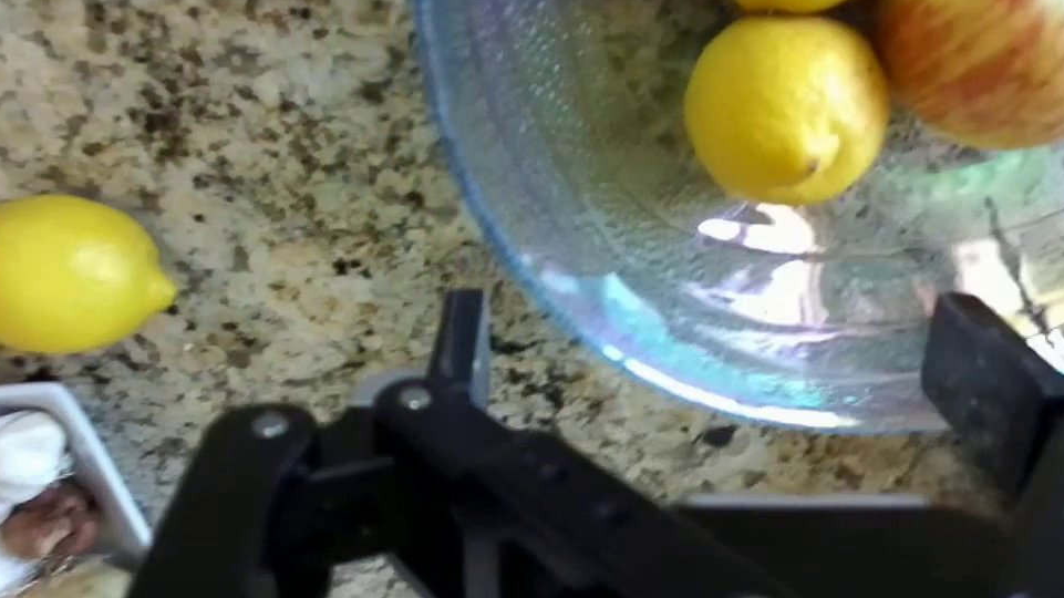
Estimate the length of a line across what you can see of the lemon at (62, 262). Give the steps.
True span ≈ 5.6 cm
Opposite edges: (62, 195), (62, 352)
Apparent span = 352 − 195 = 157 px
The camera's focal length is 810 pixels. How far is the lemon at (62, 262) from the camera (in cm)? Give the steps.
Distance = focal length × true span ÷ apparent span = 810 × 5.6 ÷ 157 = 28.9 cm
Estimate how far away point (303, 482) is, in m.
0.103
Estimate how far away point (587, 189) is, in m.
0.259
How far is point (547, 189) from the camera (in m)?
0.242
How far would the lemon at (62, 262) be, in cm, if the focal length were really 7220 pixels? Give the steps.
Distance = focal length × true span ÷ apparent span = 7220 × 5.6 ÷ 157 = 257.5 cm
